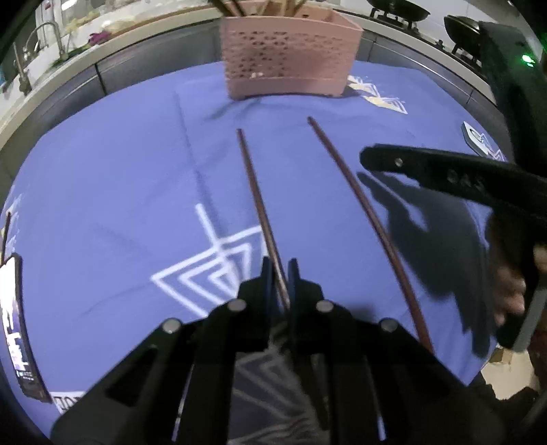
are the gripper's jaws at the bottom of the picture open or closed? closed or nearly closed
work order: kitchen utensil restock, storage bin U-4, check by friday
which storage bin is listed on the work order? the work order lists storage bin U-4.
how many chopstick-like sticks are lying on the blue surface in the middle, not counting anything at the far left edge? there are two sticks lying there.
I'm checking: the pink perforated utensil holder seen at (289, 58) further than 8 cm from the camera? yes
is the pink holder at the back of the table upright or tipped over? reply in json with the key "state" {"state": "upright"}
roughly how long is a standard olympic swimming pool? an olympic swimming pool is 50 metres long.
